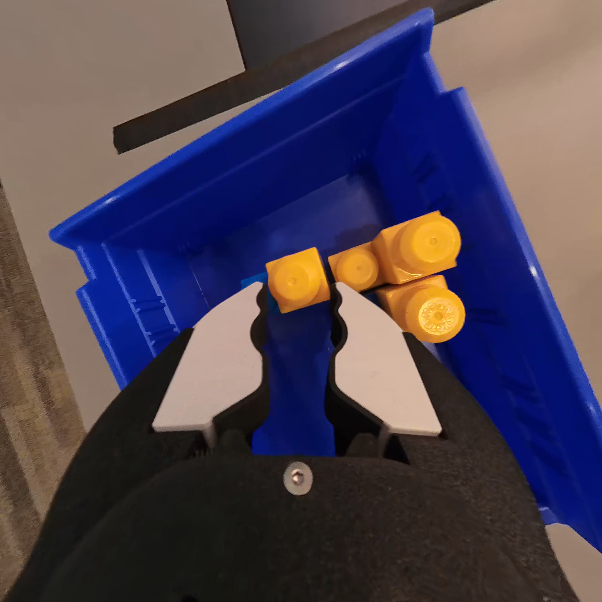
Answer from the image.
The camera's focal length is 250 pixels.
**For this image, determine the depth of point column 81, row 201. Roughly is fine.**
Roughly 10 in

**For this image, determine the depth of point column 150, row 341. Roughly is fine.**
Roughly 6 in

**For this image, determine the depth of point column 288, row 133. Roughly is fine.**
Roughly 5 in

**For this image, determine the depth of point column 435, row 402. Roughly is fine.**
Roughly 3 in

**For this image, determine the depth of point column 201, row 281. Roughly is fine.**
Roughly 9 in

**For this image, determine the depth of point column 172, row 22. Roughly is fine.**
Roughly 9 in

